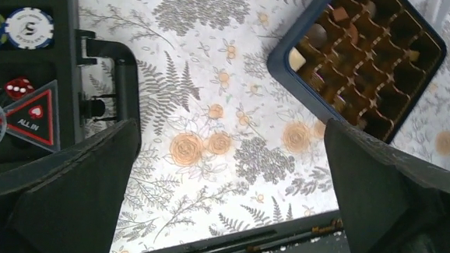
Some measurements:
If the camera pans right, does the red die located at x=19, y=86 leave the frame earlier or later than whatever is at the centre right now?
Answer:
earlier
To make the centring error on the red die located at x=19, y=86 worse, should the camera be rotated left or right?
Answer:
right
